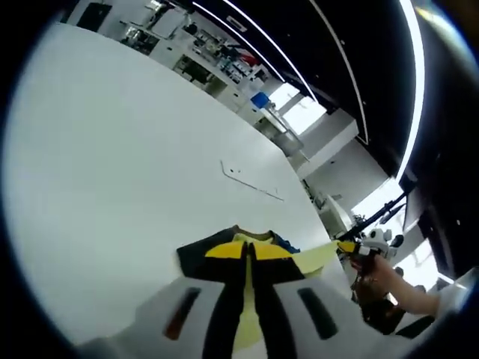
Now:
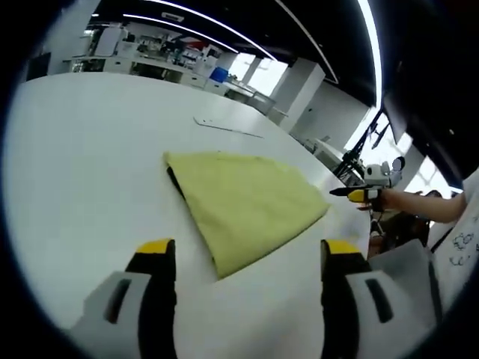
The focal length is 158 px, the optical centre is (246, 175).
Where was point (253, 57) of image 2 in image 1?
[297, 91]
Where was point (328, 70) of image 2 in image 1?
[362, 129]
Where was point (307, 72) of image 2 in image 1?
[343, 125]
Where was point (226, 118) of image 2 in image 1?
[253, 166]
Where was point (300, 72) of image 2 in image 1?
[336, 123]
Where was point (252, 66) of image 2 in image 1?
[293, 100]
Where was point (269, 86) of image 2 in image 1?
[302, 125]
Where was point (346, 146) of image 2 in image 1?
[355, 209]
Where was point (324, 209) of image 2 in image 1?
hidden
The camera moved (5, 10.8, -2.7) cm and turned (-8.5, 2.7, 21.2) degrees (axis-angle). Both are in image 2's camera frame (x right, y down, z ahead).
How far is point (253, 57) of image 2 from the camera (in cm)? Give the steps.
Match in image 1: (297, 91)
Lens distortion: too large to triangulate
Depth ≈ 557.3 cm
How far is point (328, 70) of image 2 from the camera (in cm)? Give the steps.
Match in image 1: (362, 129)
Lens distortion: too large to triangulate
Depth ≈ 350.0 cm
